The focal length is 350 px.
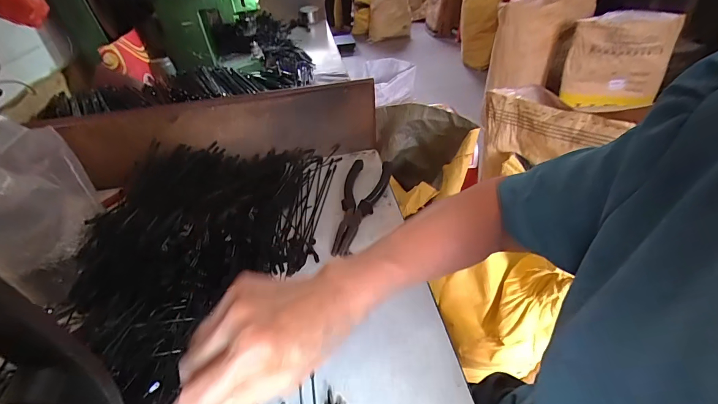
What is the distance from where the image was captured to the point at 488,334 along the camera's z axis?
0.841 meters

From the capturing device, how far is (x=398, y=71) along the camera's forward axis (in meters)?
1.743

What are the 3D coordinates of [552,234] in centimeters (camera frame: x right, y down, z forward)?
(15.6, 2.6, 28.5)

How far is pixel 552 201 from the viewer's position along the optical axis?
28.1cm

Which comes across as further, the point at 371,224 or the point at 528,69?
the point at 528,69

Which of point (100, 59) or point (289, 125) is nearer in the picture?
point (289, 125)

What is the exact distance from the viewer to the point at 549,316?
80.0 centimetres

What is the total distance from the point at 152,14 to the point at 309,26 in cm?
66.5

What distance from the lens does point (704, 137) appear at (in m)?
0.189

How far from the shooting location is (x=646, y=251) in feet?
0.657

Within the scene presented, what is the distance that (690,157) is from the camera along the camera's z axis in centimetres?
19.1

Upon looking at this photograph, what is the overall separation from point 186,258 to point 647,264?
0.371 metres

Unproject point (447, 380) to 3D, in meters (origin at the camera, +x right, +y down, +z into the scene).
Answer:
(0.075, 0.152, 0.300)

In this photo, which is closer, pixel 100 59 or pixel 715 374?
pixel 715 374

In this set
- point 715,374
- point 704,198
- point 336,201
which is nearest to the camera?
point 715,374

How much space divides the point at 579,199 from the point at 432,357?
0.596 feet

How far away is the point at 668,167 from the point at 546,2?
1.846 metres

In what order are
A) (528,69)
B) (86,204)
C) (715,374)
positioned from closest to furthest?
(715,374)
(86,204)
(528,69)

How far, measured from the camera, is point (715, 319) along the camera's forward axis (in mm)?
158

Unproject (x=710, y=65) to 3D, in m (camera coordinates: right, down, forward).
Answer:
(0.197, -0.077, 0.197)

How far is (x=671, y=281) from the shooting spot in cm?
18.3

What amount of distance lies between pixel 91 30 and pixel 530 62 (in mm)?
1562

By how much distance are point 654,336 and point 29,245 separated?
0.510 meters
